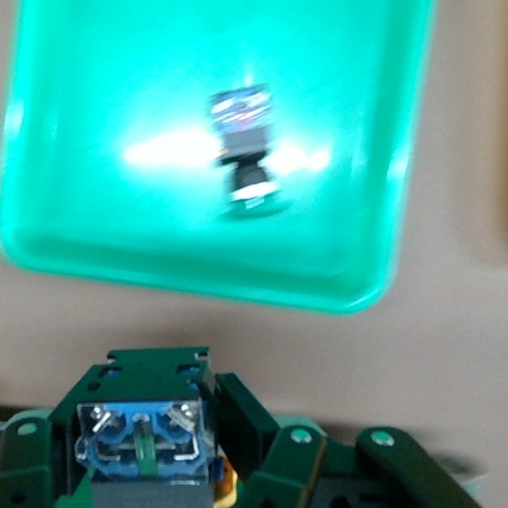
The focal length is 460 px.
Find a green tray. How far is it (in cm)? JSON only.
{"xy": [140, 26], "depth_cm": 30.6}
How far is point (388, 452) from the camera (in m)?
0.102
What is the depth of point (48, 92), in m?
0.305
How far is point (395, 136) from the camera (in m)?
0.287
